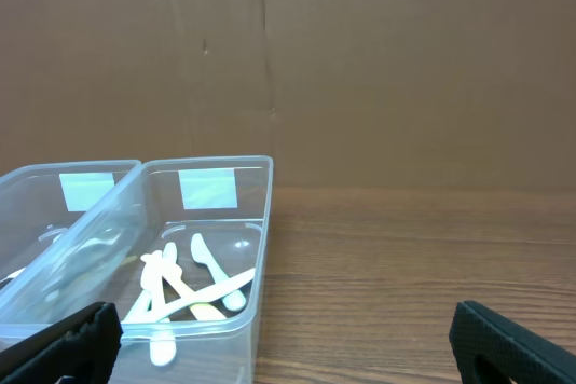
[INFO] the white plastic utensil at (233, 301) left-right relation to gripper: left
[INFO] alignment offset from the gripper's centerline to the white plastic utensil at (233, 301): left 5.1 centimetres; down 18.6 centimetres
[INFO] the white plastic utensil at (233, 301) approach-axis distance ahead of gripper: 20.9 centimetres
